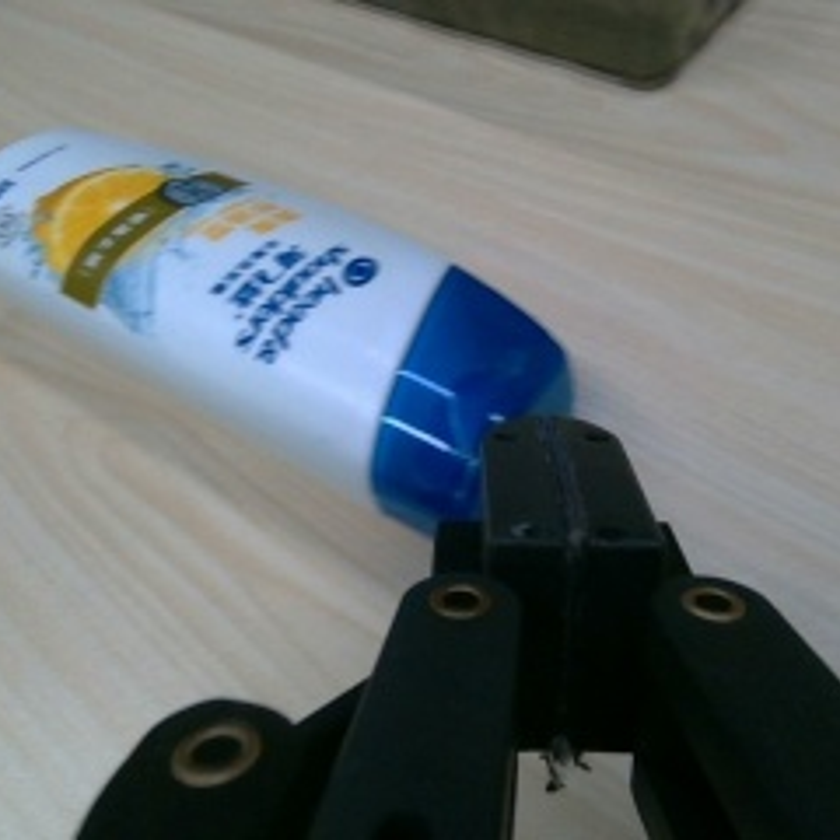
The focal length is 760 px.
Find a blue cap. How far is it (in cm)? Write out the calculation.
Position in the image: (481, 376)
Opposite edges: (402, 516), (523, 314)
Size in the image = sqrt((523 - 402)^2 + (516 - 314)^2) = 235 px
Actual size ≈ 4.2 cm
Depth = focal length * actual size / size in the image = 760 * 4.2 / 235 = 13.6 cm
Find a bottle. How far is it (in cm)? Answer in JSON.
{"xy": [330, 341], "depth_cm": 13.8}
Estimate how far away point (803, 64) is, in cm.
22.4
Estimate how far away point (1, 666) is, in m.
0.156
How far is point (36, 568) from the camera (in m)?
0.168
